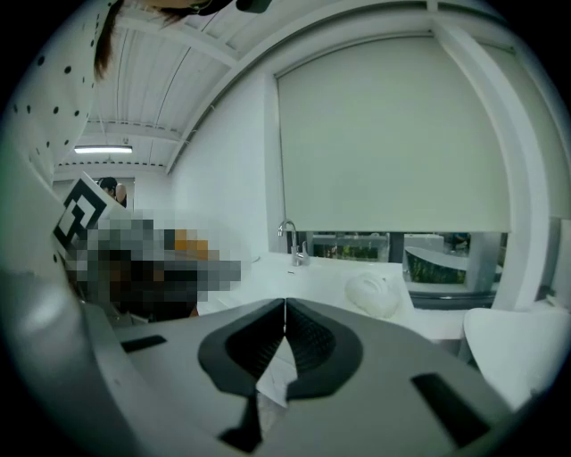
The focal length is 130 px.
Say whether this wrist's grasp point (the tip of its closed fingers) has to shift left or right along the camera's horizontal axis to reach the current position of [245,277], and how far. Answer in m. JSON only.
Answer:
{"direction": "left", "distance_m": 0.188}

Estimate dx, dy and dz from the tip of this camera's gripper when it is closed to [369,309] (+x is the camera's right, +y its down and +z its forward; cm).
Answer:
(22.6, 15.3, 18.4)

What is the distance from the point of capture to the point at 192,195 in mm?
1702

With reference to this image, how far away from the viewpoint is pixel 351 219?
0.726 meters

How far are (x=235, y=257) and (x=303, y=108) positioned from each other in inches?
47.25

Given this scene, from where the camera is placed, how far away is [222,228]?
121.8 centimetres

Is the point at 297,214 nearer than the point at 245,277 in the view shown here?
No

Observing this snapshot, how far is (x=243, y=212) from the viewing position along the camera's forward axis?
1015mm

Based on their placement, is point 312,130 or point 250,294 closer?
point 250,294

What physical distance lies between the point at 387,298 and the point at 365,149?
0.746 meters

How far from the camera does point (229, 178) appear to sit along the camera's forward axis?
1095mm

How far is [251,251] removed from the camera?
997 mm

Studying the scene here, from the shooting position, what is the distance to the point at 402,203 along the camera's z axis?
0.555 m

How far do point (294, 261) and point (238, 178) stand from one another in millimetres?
793

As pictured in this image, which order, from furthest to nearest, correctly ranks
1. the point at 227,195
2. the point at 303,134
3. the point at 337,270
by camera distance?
the point at 227,195 → the point at 303,134 → the point at 337,270

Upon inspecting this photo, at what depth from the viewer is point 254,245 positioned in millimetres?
968

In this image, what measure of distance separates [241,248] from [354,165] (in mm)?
1000

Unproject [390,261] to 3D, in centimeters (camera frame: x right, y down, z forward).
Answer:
(60.0, 17.4, 65.4)

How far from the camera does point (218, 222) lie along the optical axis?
1262 mm

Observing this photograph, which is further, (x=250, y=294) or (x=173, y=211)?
(x=173, y=211)

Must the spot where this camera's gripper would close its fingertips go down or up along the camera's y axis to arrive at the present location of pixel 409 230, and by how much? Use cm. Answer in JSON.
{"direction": "up", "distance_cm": 5.4}

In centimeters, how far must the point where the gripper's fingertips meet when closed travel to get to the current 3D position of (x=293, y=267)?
61.1

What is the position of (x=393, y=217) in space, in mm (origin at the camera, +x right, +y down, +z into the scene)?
(557, -71, 593)

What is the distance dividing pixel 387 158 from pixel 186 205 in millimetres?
2607

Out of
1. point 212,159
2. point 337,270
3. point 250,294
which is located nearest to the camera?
point 250,294

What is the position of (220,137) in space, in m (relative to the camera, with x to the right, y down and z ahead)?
(-0.695, -0.996, 1.169)

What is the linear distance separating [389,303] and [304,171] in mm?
846
